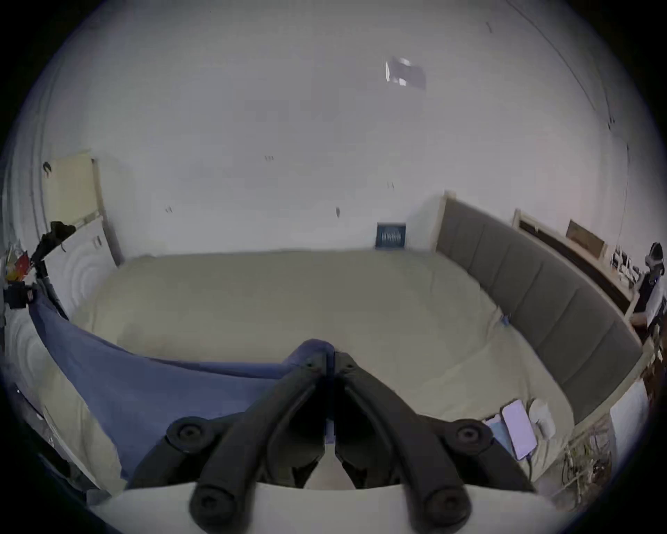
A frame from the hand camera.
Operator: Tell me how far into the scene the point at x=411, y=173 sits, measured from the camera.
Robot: 92.5 cm
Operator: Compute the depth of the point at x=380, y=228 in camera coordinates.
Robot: 106.0 cm
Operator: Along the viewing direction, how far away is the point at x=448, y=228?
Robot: 96.6 cm
